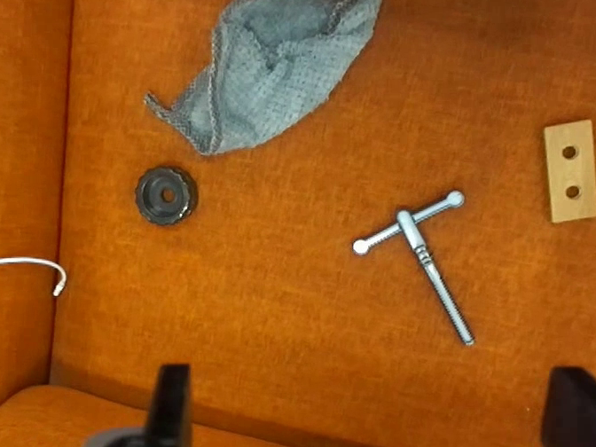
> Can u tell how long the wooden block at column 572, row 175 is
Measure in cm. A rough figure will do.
9 cm
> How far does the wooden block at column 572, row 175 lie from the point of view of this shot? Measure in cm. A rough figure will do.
60 cm
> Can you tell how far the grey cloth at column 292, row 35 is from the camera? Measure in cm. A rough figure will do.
63 cm
